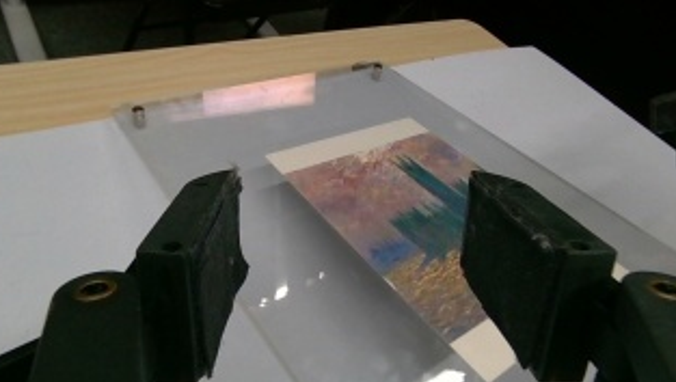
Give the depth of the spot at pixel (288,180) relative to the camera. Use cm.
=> That's 32.2 cm.
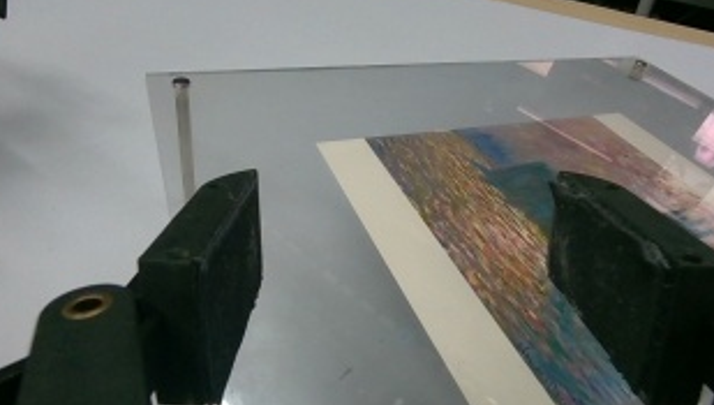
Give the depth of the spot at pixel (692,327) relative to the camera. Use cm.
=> That's 7.2 cm.
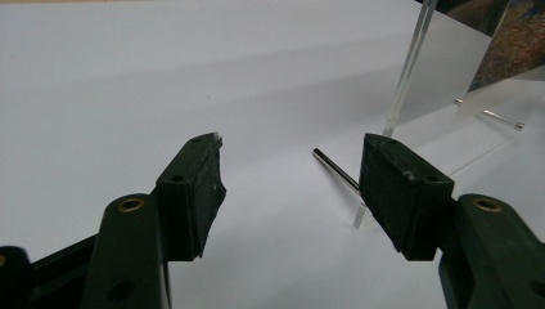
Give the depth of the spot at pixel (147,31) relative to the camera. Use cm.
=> That's 31.9 cm.
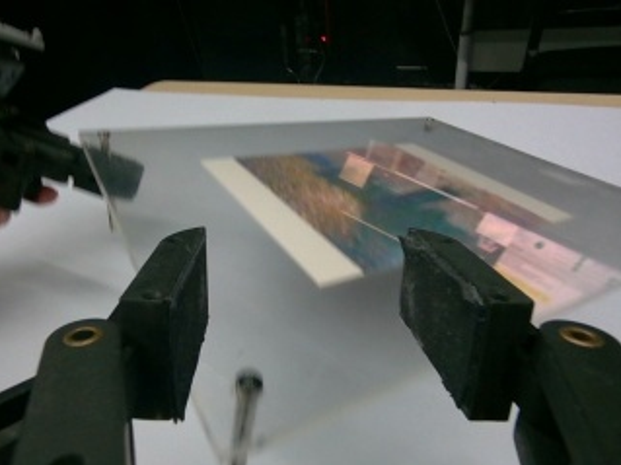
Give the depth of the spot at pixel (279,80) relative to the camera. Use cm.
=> That's 218.9 cm.
